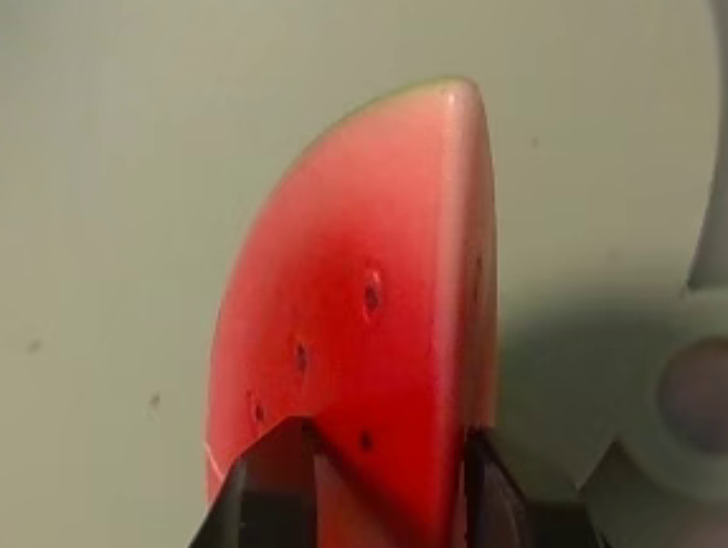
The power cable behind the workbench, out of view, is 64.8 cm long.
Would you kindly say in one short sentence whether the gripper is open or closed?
The gripper is partly open, with its dark fingers apart.

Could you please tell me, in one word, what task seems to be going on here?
Grasping

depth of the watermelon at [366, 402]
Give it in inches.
about 5 in

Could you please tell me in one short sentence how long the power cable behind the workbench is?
The power cable is 64.8 cm long.

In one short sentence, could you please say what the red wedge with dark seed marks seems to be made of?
It seems to be made of smooth, shiny plastic.

